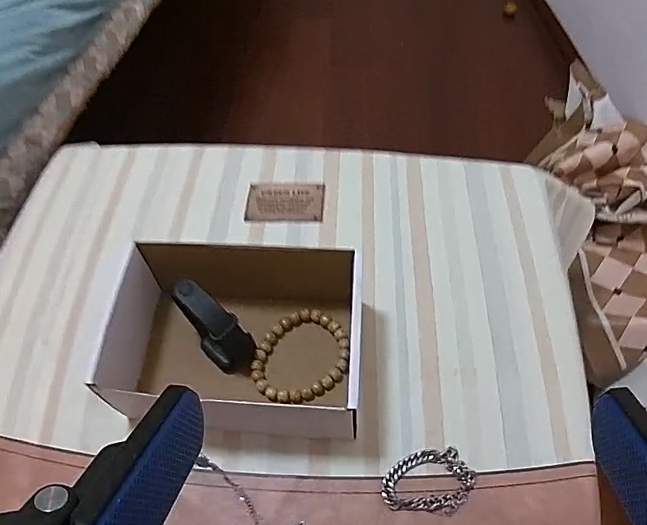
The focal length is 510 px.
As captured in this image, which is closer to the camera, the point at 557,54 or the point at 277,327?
the point at 277,327

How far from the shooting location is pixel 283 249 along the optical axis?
0.367 m

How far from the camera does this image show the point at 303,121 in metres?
1.245

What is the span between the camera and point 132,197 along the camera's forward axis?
0.502 metres

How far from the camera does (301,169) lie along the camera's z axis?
0.510 meters

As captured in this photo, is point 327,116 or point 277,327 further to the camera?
point 327,116

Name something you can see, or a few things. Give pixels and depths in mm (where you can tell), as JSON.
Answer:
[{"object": "black watch", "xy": [213, 326], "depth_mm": 356}, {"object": "brown label plaque", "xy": [286, 202], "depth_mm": 485}, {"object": "silver chain bracelet", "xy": [430, 480]}, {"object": "open cardboard box", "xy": [129, 285], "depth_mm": 369}, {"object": "wooden bead bracelet", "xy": [302, 356]}, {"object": "striped table", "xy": [467, 285], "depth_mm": 422}]

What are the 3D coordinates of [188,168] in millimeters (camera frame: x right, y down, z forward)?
(-145, -98, 520)

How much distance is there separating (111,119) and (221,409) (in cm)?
122.5

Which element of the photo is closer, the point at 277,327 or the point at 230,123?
the point at 277,327

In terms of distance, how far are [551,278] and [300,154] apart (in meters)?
0.279

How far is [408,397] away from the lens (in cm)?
36.8

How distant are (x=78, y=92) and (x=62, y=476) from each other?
57.0cm

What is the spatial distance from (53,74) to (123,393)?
1.722 feet

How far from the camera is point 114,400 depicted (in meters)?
0.327

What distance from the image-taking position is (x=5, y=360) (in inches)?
15.69

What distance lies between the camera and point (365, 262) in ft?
1.445

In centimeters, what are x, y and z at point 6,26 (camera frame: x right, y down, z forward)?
(-44.2, -30.8, 53.6)
